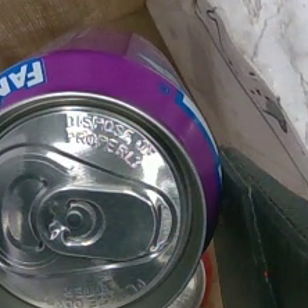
Q1. Compute the depth of the spot at pixel (56, 203) in camera coordinates. No need to be exact.
A1. 11cm.

Q2. Compute the depth of the can located at (79, 196) in camera coordinates. No need to be exact.
A2. 11cm.

Q3. Compute the depth of the spot at pixel (263, 43) in camera coordinates. No need to be exact.
A3. 40cm.

Q4. Compute the depth of the spot at pixel (232, 286) in camera coordinates. No need to be exact.
A4. 12cm.

